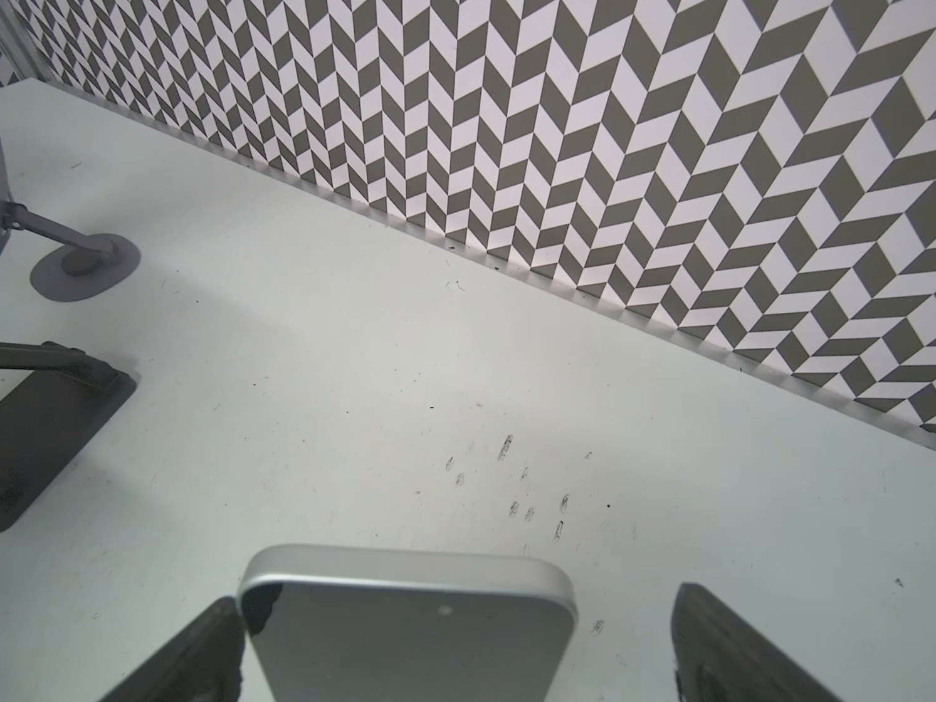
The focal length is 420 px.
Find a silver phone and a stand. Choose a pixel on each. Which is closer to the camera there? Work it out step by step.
Silver phone: pixel (410, 645), depth ≈ 9.0 cm
Stand: pixel (21, 444), depth ≈ 27.6 cm
Comparison: 9.0 < 27.6
Closer: silver phone
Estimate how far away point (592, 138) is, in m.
0.323
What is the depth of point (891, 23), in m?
0.217
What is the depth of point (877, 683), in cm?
22.4
